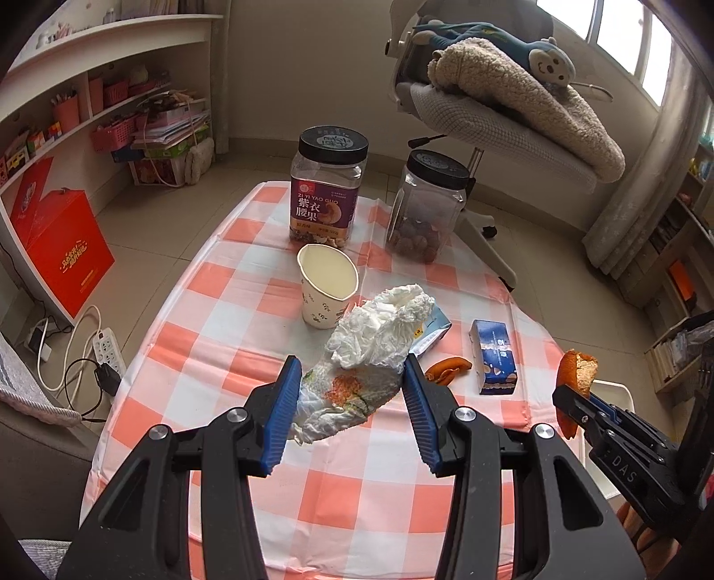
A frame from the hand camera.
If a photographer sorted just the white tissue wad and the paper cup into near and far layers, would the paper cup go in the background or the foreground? the background
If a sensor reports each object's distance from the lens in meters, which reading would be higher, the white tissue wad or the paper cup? the paper cup
